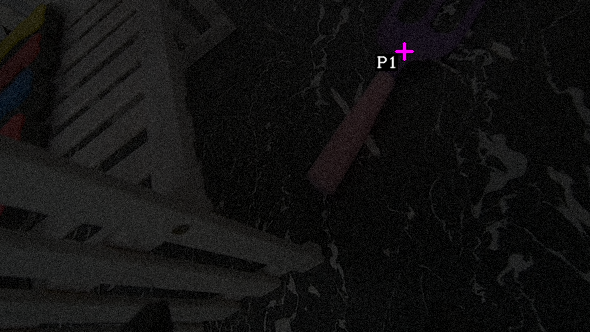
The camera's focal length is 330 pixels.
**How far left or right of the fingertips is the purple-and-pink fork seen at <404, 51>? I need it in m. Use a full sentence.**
For the fingers to line up with the purple-and-pink fork seen at <404, 51>, the hand should shift 0.085 metres right.

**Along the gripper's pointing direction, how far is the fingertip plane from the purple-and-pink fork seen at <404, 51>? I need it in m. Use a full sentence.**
The axial distance from the jaws to the purple-and-pink fork seen at <404, 51> is 0.215 metres.

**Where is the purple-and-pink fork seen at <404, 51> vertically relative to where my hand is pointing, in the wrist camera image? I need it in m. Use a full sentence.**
The gripper's vertical error to the purple-and-pink fork seen at <404, 51>, expressed in its own frame, is 0.020 metres up.

